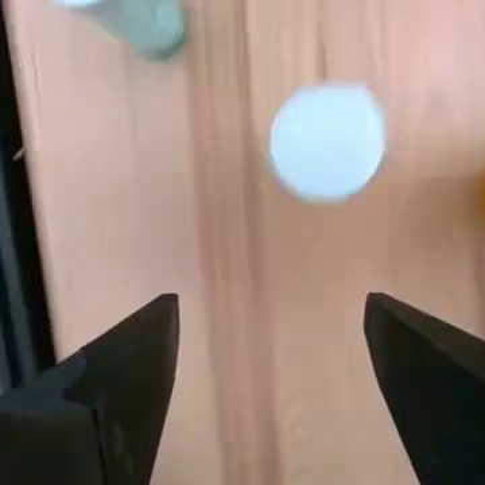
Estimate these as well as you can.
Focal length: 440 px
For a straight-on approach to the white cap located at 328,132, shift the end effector 1.0 centimetres to the right and 4.5 centimetres up.
